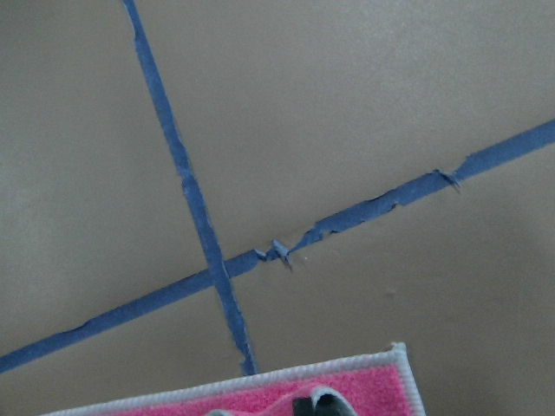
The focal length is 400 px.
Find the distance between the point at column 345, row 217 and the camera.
around 0.207 m

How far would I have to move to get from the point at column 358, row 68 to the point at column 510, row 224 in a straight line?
around 0.110 m

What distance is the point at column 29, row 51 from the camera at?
around 0.291 m

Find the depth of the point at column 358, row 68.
around 0.218 m

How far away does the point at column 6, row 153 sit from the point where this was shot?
around 0.281 m

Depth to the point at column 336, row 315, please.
around 0.201 m

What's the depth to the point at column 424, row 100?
around 0.205 m

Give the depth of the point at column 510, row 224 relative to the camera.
around 0.186 m

